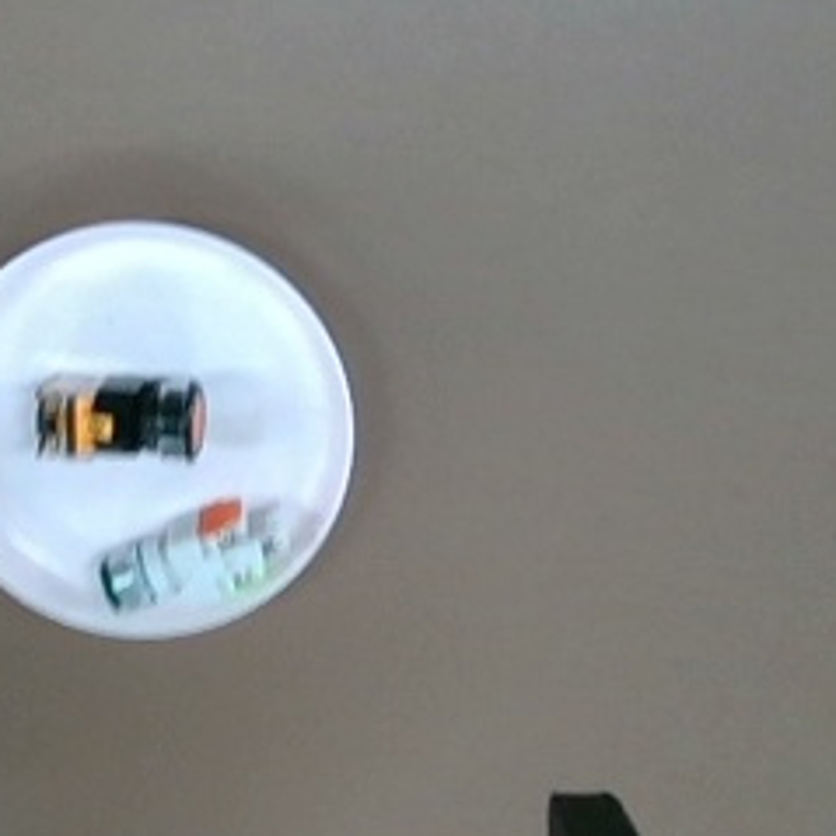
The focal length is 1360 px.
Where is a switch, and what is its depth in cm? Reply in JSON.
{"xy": [120, 414], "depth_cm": 57.0}
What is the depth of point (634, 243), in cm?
57.9
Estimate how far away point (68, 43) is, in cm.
56.7
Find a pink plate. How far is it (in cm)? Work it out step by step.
Position in the image: (5, 501)
Endpoints: (139, 222), (139, 638)
Apparent span = 638 - 222 = 416 px
Physical span ≈ 18.4 cm
Depth = focal length × physical span / apparent span = 1360 × 18.4 / 416 = 60.2 cm
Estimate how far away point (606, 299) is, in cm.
58.4
